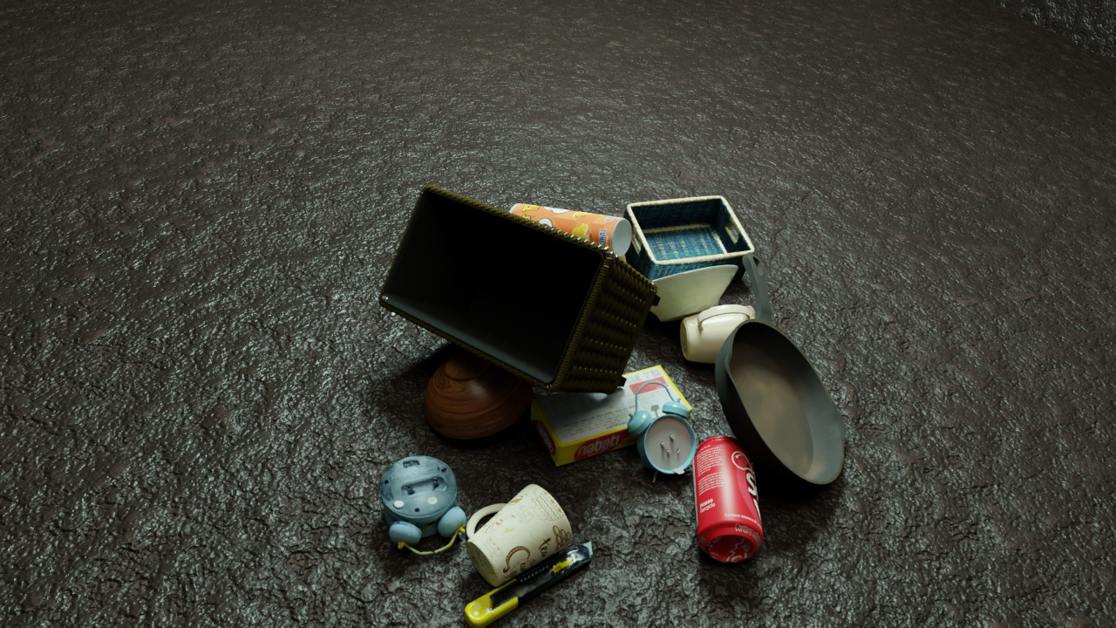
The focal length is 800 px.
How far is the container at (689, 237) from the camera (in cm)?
135.3
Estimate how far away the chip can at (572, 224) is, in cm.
132.9
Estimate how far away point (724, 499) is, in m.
0.924
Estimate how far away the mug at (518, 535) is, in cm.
90.9
